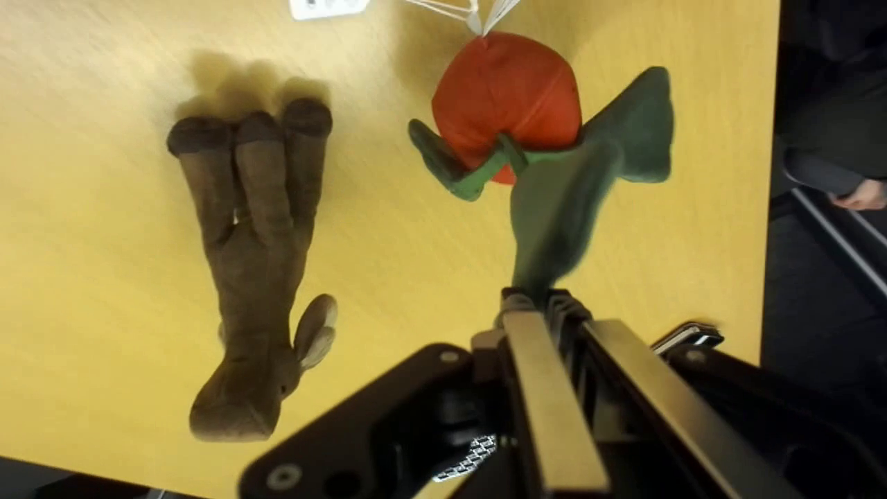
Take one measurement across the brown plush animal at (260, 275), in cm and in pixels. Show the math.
Real size ≈ 18.5 cm
Endpoints: (248, 116), (273, 429)
Apparent size = √((273 - 248)² + (429 - 116)²) = 314 px
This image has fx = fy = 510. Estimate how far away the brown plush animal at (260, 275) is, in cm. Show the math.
Distance = focal length · real size / apparent size = 510 · 18.5 / 314 = 30.0 cm
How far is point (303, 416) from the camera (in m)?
0.686
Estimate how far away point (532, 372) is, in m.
0.107
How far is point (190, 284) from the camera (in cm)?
45.2
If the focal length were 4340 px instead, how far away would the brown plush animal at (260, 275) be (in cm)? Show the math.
Distance = focal length · real size / apparent size = 4340 · 18.5 / 314 = 255.7 cm
